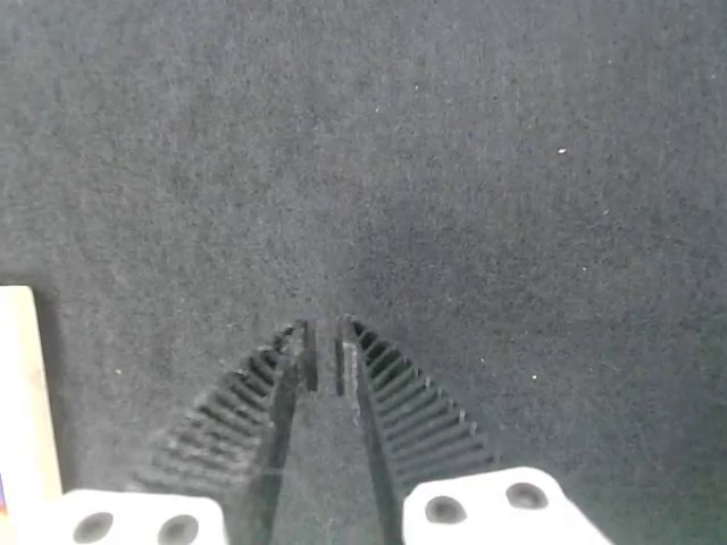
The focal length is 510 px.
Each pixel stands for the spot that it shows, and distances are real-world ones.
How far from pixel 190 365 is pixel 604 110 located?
0.130 meters

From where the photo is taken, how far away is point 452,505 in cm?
7.6

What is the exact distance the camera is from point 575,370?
0.142m

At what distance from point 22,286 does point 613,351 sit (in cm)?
16.1

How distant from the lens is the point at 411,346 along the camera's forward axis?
0.466 ft

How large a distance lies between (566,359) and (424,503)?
0.083 meters

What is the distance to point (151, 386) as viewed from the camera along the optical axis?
14.5 centimetres

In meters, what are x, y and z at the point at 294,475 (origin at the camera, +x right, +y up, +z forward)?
(-0.018, -0.060, 0.147)

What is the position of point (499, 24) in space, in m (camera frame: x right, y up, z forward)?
(0.036, 0.062, 0.133)

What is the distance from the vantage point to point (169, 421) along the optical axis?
5.74 inches

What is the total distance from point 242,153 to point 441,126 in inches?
2.09

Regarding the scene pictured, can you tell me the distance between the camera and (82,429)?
147 millimetres

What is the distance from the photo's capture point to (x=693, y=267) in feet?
0.454

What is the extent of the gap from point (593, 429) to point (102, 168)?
152mm

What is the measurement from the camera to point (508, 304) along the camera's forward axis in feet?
0.460

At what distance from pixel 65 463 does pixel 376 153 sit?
0.407ft

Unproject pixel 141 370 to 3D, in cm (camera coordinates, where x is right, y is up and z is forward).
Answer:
(-6.0, -3.0, 14.4)

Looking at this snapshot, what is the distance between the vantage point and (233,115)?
0.446 ft
